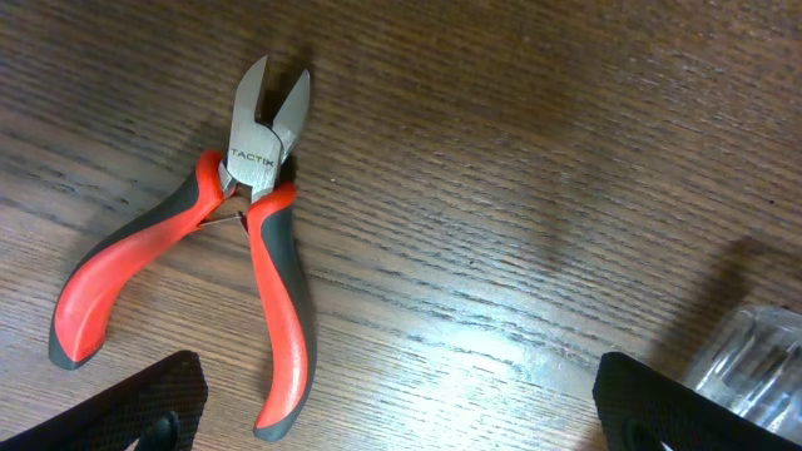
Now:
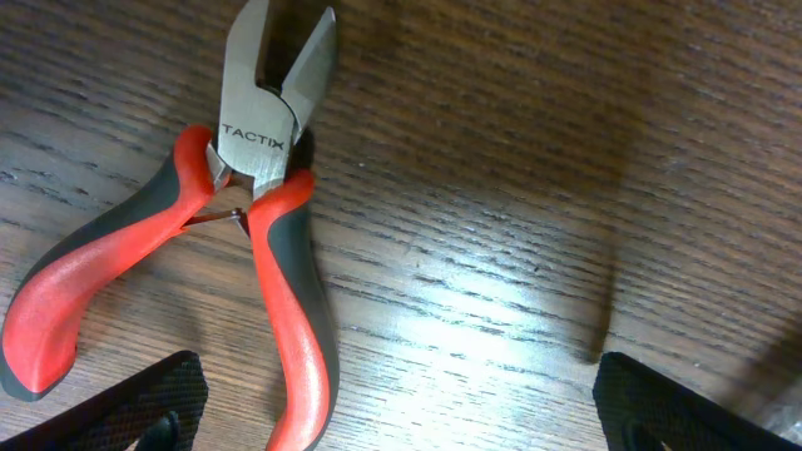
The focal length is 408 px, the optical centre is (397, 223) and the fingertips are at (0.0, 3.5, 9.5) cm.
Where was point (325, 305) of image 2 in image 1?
[306, 293]
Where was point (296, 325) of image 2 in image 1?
[282, 311]
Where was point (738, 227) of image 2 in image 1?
[623, 227]
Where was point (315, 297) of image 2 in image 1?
[297, 287]
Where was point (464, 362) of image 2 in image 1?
[421, 344]
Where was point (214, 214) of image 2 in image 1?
[222, 217]
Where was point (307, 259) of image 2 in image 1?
[292, 254]
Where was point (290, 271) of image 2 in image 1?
[278, 263]
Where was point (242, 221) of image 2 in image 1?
[243, 221]
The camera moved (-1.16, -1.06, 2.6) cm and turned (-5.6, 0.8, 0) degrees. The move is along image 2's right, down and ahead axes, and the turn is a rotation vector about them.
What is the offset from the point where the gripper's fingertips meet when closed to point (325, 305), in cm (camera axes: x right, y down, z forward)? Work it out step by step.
In image 1: (306, 293)
Lens distortion: small
Corrected for the turn = (306, 293) rotated by (5.6, -0.8, 0) degrees = (301, 253)
Shift in y = 253 - 305 = -52 px
Pixels from centre = 253 - 223 = 30 px
Depth = (focal length · move down - pixels from centre · move ahead) / shift = (408 · (-1.06) - 30 · 2.6) / (-52) = (-432.48 - 78) / (-52) = -510.48 / (-52) = 9.8 cm
Right of the camera = (x - centre x) · depth / focal length = (325 - 397) · 9.8 / 408 = -1.7 cm
Down from the camera = (y - centre y) · depth / focal length = (305 - 223) · 9.8 / 408 = 2.0 cm
Offset = (right, down, depth) - fingertips = (-1.7, 2.0, 9.8) - (0.0, 3.5, 9.5) = (-1.7, -1.5, 0.3) cm
Would the fingertips close on that exact spot? maybe
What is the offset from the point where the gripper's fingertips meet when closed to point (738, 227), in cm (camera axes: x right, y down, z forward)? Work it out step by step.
In image 1: (623, 227)
Lens distortion: small
Corrected for the turn = (623, 227) rotated by (5.6, -0.8, 0) degrees = (616, 187)
Shift in x = 616 - 738 = -122 px
Pixels from centre = 616 - 397 = 219 px
Depth = (focal length · move right - pixels from centre · move ahead) / shift = (408 · (-1.16) - 219 · 2.6) / (-122) = (-473.28 - 569.4) / (-122) = -1042.68 / (-122) = 8.5 cm
Right of the camera = (x - centre x) · depth / focal length = (738 - 397) · 8.5 / 408 = 7.1 cm
Down from the camera = (y - centre y) · depth / focal length = (227 - 223) · 8.5 / 408 = 0.1 cm
Offset = (right, down, depth) - fingertips = (7.1, 0.1, 8.5) - (0.0, 3.5, 9.5) = (7.1, -3.4, -1.0) cm
Would the fingertips close on that exact spot? no
